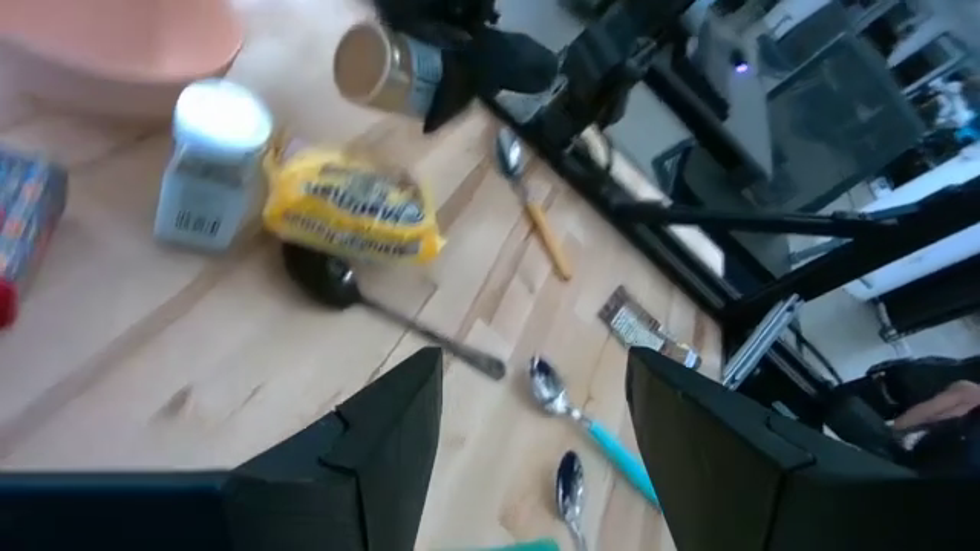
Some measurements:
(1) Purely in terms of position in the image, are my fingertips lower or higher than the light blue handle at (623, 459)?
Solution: In the image, the fingertips appear higher than the light blue handle at (623, 459).
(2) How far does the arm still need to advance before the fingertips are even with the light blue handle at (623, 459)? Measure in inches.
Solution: Approx. 10.4in.
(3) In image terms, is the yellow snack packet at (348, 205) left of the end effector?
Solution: Yes.
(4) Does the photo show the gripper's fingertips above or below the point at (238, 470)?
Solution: The gripper's fingertips appear above the point at (238, 470) in the photo.
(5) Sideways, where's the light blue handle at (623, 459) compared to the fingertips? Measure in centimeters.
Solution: I'd say 10.5cm to the right.
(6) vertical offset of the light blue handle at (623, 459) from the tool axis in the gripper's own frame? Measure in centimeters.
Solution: It's 24.7cm down in the gripper's frame.
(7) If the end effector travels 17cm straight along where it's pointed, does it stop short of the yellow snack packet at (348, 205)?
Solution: Yes.
